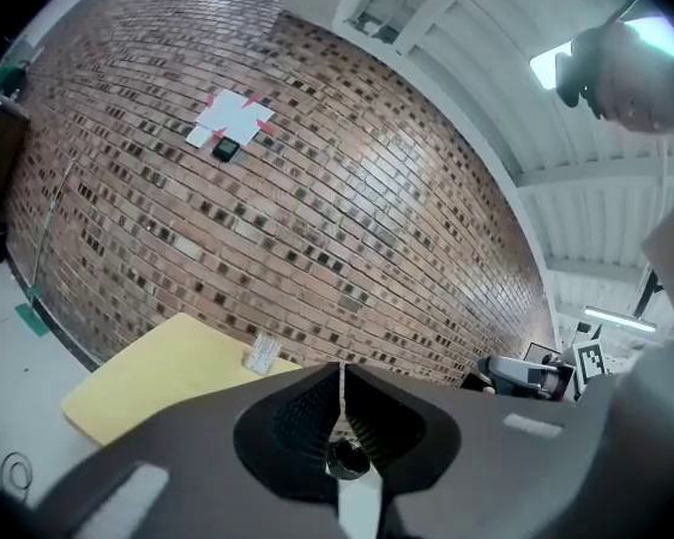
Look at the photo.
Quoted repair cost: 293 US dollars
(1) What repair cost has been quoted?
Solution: 293 US dollars
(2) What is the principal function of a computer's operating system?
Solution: An operating system manages the computer's hardware and provides services on which other programs run.
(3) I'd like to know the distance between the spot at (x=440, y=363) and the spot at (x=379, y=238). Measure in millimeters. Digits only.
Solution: 1013
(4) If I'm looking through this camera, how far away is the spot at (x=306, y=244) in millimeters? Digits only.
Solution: 753
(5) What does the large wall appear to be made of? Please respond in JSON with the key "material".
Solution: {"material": "brick"}
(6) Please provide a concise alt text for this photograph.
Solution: A wide-angle, tilted view from a gripper camera shows an indoor space with a large patterned wall and a white ceiling with lights.
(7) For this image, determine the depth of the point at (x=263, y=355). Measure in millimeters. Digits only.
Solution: 593
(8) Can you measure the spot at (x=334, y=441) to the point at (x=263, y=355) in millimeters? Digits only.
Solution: 915
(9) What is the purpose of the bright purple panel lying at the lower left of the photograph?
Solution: The panel at the lower left is pale yellow rather than bright purple, and its purpose is not evident from the photograph.
